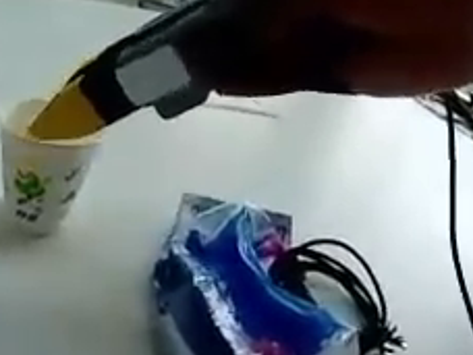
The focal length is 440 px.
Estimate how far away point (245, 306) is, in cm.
27.6
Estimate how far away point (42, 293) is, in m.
0.27
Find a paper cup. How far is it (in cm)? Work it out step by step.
Position in the image: (40, 171)
Endpoints: (3, 151), (80, 184)
Size in the image = √((80 − 3)² + (184 − 151)²) = 84 px
True size ≈ 5.7 cm
Distance = focal length × true size ÷ size in the image = 440 × 5.7 ÷ 84 = 29.9 cm
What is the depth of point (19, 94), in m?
0.48
